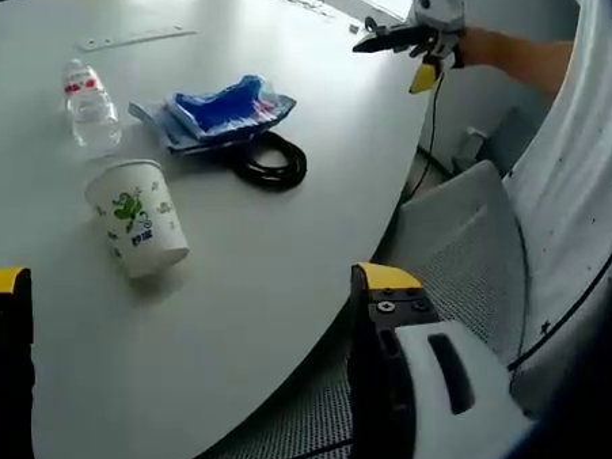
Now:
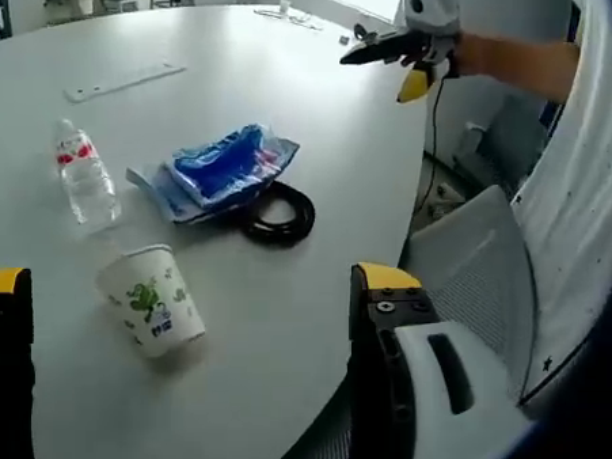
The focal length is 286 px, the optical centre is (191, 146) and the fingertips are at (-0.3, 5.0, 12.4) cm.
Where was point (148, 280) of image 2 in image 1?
[133, 189]
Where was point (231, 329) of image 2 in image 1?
[216, 257]
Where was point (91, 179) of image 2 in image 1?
[95, 106]
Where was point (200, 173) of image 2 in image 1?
[199, 110]
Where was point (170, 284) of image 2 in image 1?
[155, 196]
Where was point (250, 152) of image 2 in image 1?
[248, 100]
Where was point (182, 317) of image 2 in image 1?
[164, 229]
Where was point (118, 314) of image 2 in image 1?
[103, 225]
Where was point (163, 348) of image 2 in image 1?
[146, 264]
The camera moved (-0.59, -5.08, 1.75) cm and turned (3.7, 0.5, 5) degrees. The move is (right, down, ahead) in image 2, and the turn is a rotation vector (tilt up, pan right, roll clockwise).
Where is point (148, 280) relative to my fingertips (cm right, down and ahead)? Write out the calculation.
Same point in image 1: (133, 189)
Lens distortion: too large to triangulate
Depth by eye ≈ 19.8 cm
Right of the camera ≈ -3.2 cm
Down from the camera ≈ 10.2 cm
From the fingertips = (right, down, depth) − fingertips = (-3.2, 10.2, 19.8) − (-0.3, 5.0, 12.4) = (-2.9, 5.2, 7.4) cm
Between the fingers? no
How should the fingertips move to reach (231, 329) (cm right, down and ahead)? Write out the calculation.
Same point in image 1: (216, 257)
Lens distortion: too large to triangulate
Depth by eye ≈ 22.0 cm
Right of the camera ≈ 3.6 cm
Down from the camera ≈ 16.7 cm
From the fingertips = (right, down, depth) − fingertips = (3.6, 16.7, 22.0) − (-0.3, 5.0, 12.4) = (3.9, 11.7, 9.6) cm
Between the fingers? no
